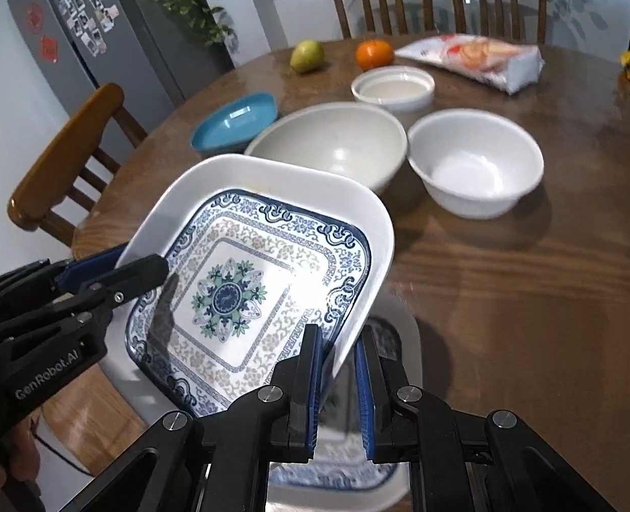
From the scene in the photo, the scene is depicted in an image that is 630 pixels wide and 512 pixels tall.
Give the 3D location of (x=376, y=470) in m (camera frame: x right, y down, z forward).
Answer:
(0.033, 0.124, 0.147)

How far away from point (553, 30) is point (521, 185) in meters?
1.406

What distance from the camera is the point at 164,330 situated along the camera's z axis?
15.1 centimetres

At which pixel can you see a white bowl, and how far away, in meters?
(476,165), 0.258 meters

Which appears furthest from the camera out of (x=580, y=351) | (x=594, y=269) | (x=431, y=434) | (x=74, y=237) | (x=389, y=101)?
(x=74, y=237)

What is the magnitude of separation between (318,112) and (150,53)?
111.8cm

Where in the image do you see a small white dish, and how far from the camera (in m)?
(392, 89), 0.301 m

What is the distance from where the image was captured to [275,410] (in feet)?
0.241

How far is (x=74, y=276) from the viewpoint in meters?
0.139

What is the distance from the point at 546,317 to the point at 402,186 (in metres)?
0.170

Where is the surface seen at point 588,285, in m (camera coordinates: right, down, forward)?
(0.208, 0.023, 0.171)

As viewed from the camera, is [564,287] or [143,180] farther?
[143,180]

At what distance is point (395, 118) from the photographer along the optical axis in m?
0.243

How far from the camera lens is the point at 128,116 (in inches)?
24.09

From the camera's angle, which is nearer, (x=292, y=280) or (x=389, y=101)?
(x=292, y=280)

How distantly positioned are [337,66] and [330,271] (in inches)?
18.83

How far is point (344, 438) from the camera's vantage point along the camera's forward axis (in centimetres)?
16.4

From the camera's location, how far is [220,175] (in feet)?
0.598

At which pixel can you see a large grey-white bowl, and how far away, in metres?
(334,145), 0.297 metres

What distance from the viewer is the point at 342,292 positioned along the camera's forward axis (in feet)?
0.446
